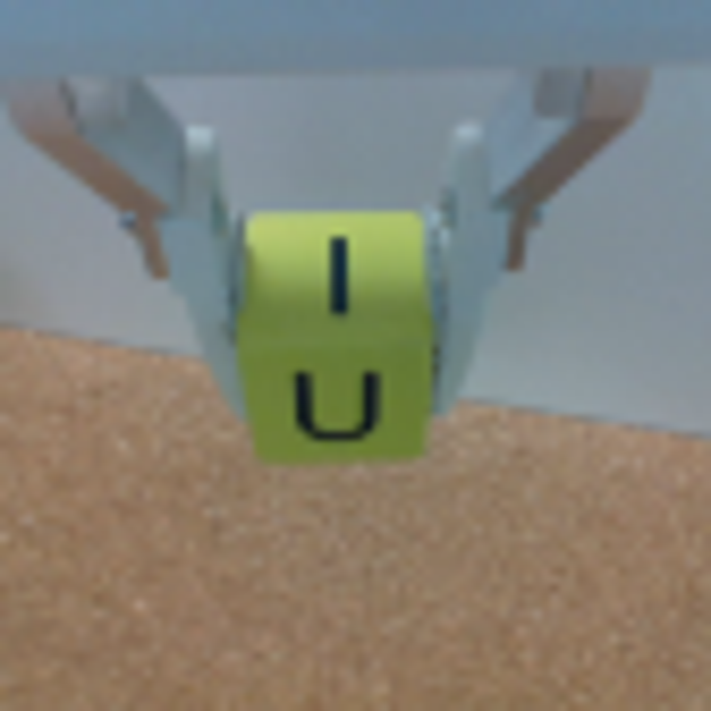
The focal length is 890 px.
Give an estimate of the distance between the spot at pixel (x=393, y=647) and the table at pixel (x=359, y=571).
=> Approximately 40 mm.
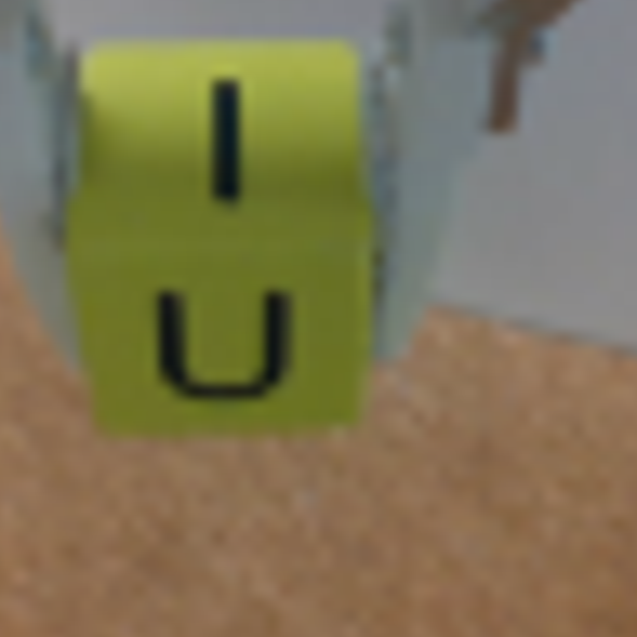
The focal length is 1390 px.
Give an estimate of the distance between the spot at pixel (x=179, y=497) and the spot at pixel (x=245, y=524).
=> Approximately 19 mm.
